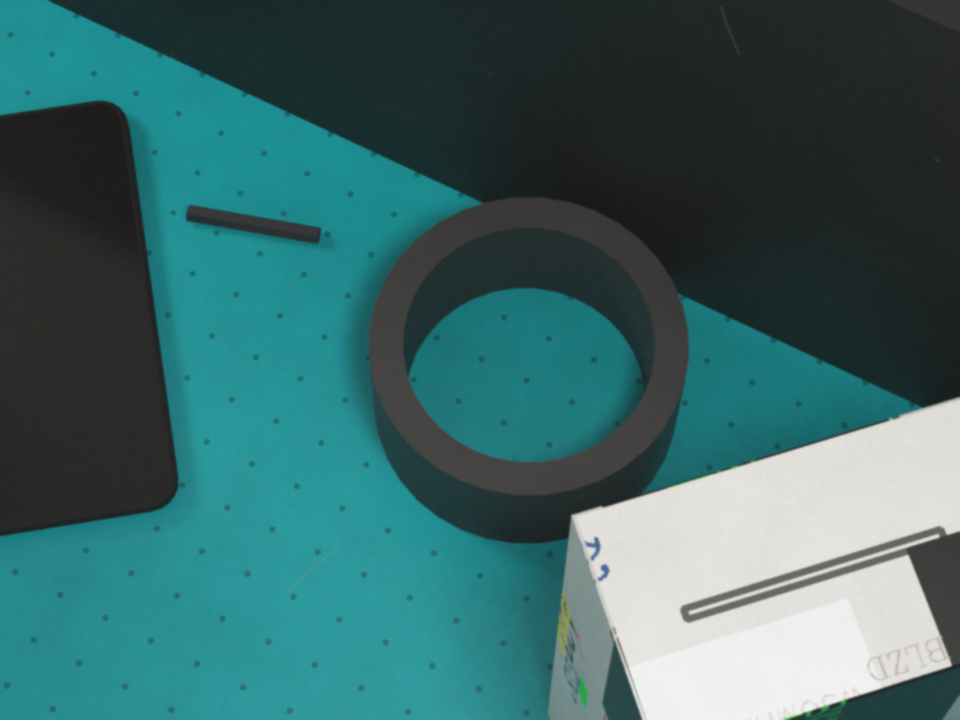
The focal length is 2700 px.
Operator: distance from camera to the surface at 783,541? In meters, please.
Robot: 0.636m
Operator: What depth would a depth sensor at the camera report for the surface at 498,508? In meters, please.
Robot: 0.810m
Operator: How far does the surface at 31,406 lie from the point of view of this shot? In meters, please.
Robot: 0.847m
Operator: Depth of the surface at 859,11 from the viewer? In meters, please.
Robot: 0.665m
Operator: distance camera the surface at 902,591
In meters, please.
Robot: 0.632m
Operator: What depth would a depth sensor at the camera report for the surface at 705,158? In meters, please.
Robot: 0.776m
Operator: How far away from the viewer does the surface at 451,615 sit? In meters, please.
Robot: 0.831m
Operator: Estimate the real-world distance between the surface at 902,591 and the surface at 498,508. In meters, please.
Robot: 0.202m
